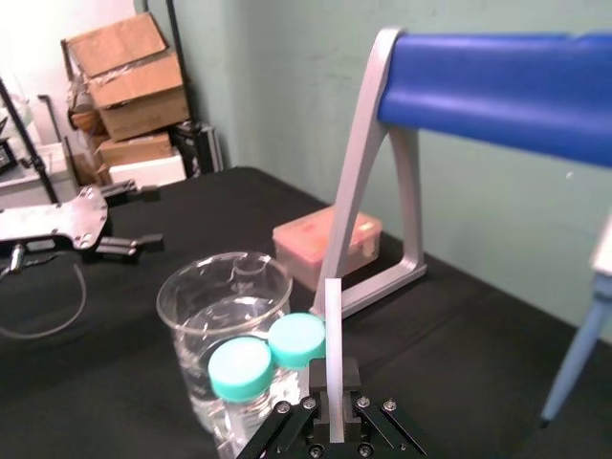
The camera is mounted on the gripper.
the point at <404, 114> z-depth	30.1 centimetres.
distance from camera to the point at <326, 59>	96.0 centimetres.
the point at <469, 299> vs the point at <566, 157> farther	The point at <469, 299>.
